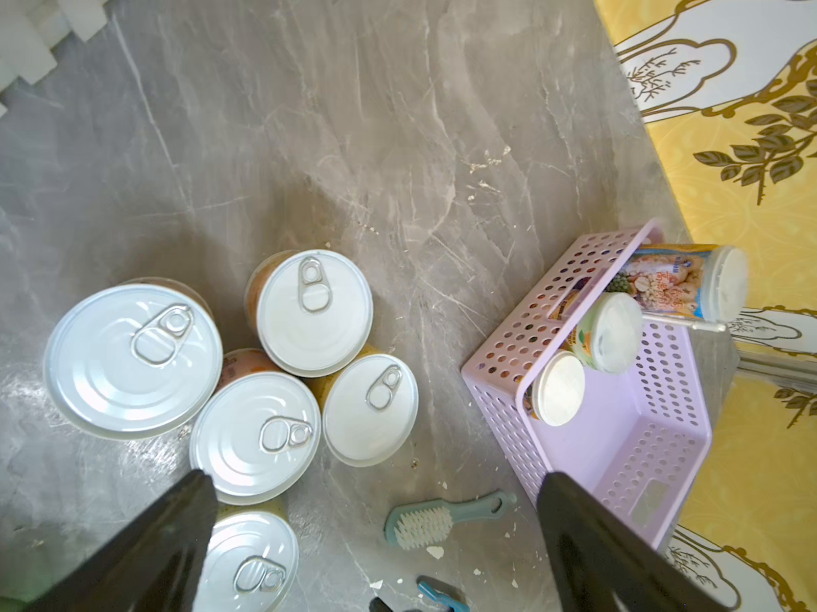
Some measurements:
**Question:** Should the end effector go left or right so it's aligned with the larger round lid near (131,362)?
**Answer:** left

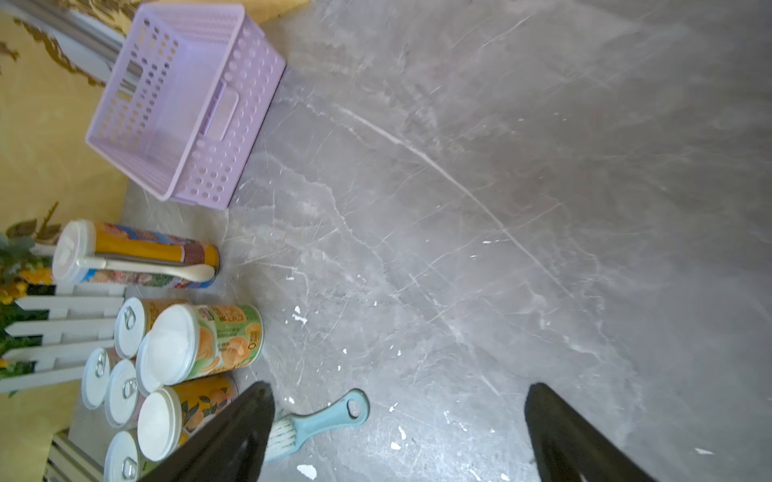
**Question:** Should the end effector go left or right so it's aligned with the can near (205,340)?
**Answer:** left

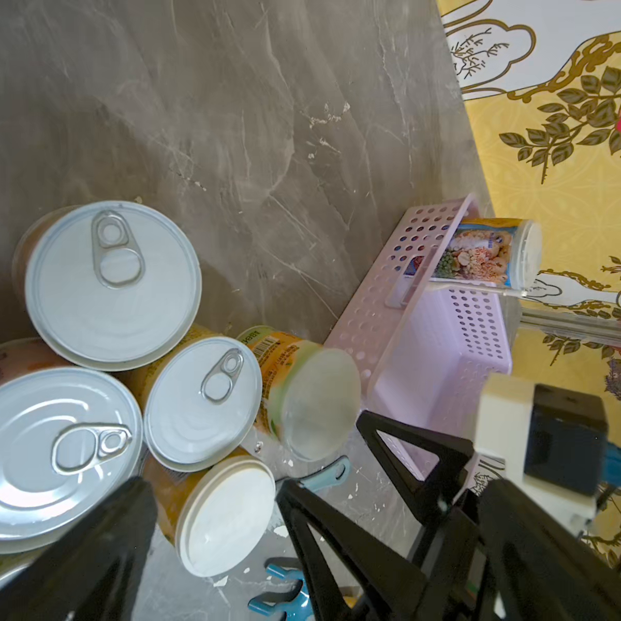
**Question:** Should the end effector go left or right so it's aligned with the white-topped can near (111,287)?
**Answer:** left

